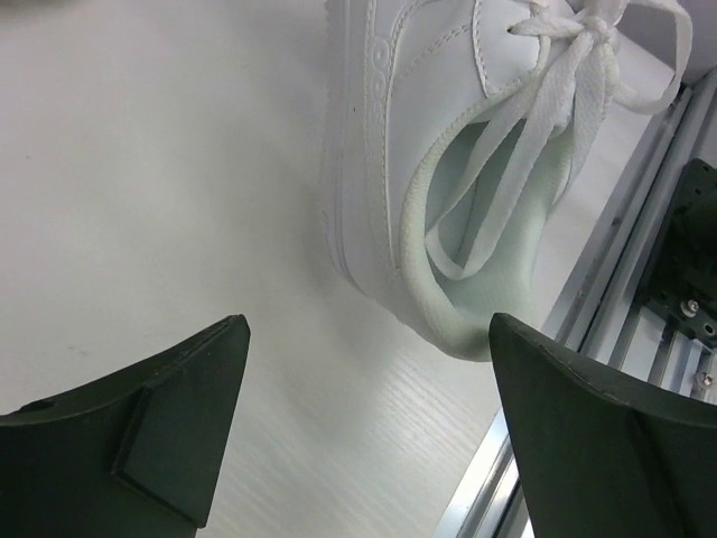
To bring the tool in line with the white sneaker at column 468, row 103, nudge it right.
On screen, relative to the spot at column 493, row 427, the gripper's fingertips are higher.
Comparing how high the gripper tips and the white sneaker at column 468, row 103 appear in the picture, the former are lower.
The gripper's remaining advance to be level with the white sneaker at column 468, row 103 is 50 mm.
